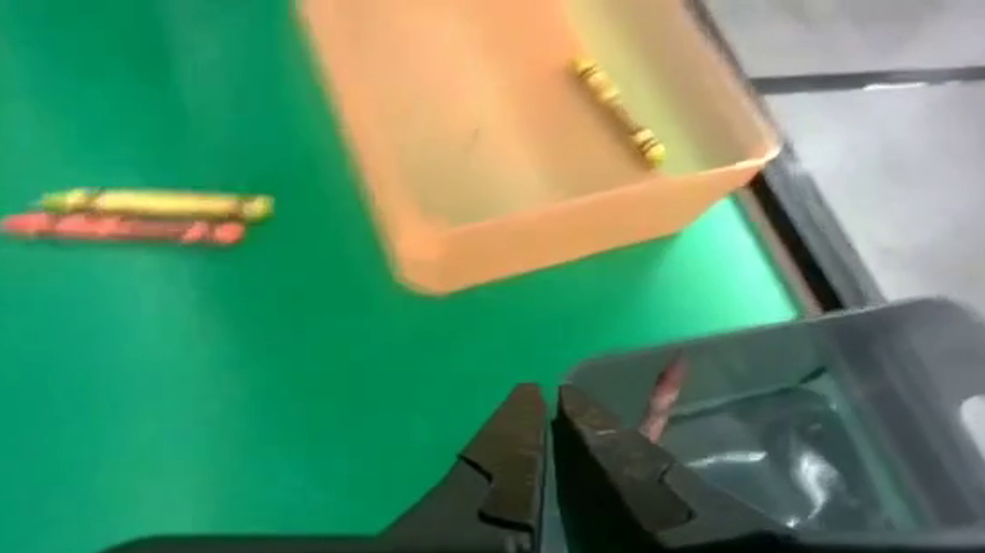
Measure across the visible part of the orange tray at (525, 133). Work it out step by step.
Actual span ≈ 20.0 cm
Edges: (350, 152), (725, 54)
Apparent span = sqrt((725 - 350)^2 + (152 - 54)^2) = 388 px
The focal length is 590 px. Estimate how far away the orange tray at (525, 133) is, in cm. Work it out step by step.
Depth = focal length * actual span / apparent span = 590 * 20.0 / 388 = 30.4 cm
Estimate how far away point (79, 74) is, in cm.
28.7
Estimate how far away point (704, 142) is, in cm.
31.4
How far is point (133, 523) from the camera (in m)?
0.21
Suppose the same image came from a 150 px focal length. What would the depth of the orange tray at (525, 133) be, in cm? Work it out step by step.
Depth = focal length * actual span / apparent span = 150 * 20.0 / 388 = 7.7 cm
